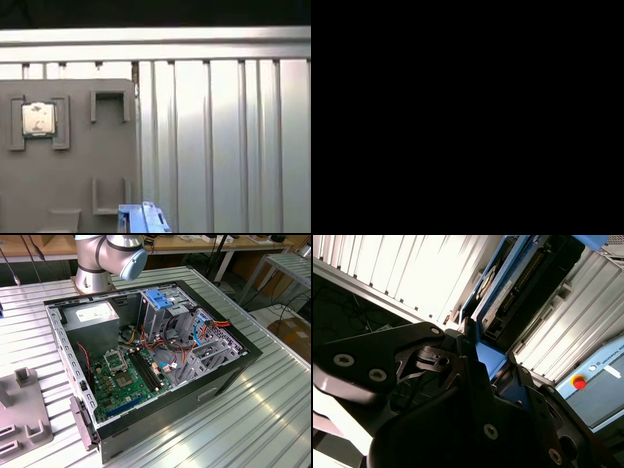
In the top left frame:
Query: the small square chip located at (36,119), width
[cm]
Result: 3.3 centimeters
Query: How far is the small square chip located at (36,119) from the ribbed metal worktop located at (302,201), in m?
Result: 0.310 meters
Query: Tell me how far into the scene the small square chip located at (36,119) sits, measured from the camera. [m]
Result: 0.455 meters
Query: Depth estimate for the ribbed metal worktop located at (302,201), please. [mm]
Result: 493 millimeters
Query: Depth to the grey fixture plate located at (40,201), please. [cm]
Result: 46.9 centimeters
